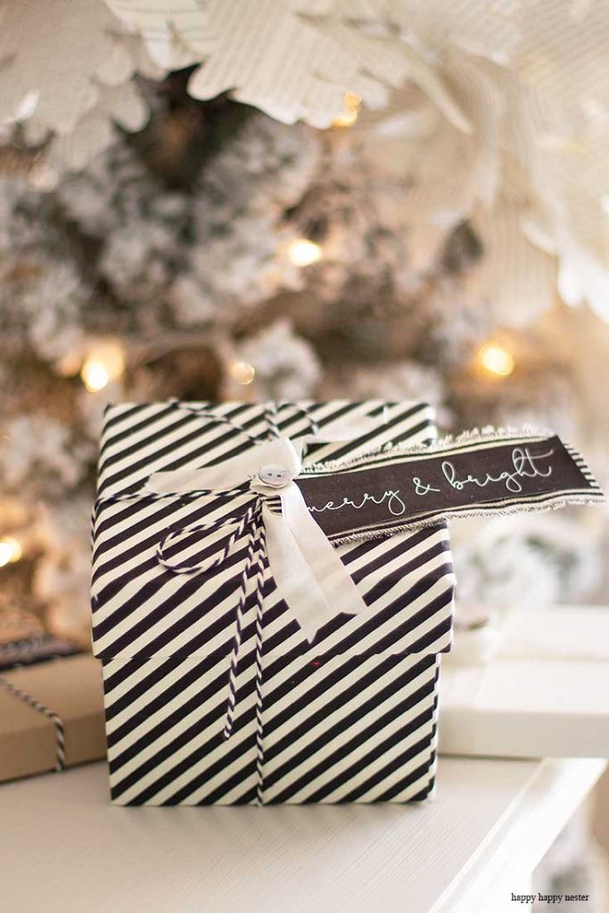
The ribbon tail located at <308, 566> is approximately 2 centimetres in width.
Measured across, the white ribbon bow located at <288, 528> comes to 6 centimetres.
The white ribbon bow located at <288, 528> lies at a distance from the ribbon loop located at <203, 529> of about 3 centimetres.
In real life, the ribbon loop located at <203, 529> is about 4 centimetres long.
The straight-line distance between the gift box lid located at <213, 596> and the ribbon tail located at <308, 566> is 3 centimetres.
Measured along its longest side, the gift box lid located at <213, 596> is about 11 centimetres.
